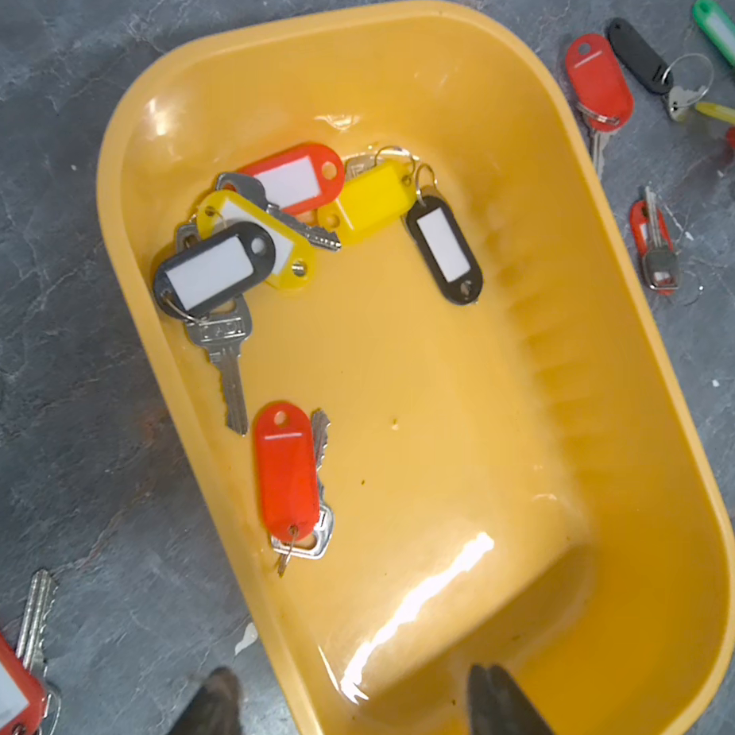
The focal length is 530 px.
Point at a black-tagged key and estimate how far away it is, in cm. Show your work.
Pixel: (638, 56)
Endpoints: (610, 23), (668, 90)
Size in pixels = √((668 − 610)² + (90 − 23)²) = 89 px
Real size ≈ 4.8 cm
Distance from the camera = focal length × real size / size in pixels = 530 × 4.8 / 89 = 28.6 cm
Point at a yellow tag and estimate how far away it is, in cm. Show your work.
Pixel: (373, 201)
Endpoints: (326, 226), (410, 179)
Size in pixels = √((410 − 326)² + (226 − 179)²) = 96 px
Real size ≈ 4.3 cm
Distance from the camera = focal length × real size / size in pixels = 530 × 4.3 / 96 = 23.7 cm
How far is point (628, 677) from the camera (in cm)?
20.1
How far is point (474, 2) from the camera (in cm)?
26.8
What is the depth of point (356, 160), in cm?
23.1
